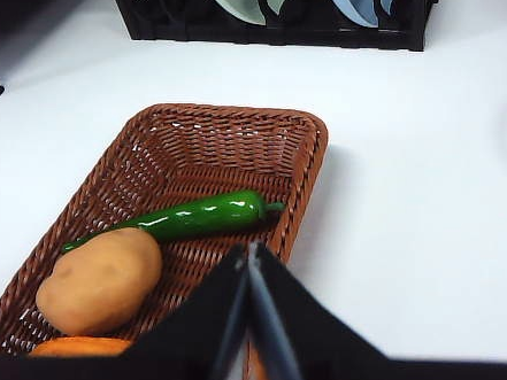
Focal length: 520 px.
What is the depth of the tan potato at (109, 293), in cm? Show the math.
Actual span: about 6.3 cm
Edges: (78, 247), (127, 319)
Span in the image = sqrt((127 - 78)^2 + (319 - 247)^2) = 87 px
Depth = focal length * actual span / span in the image = 520 * 6.3 / 87 = 37.7 cm
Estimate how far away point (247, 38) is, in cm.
66.7
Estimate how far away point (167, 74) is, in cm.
65.5
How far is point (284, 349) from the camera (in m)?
0.08
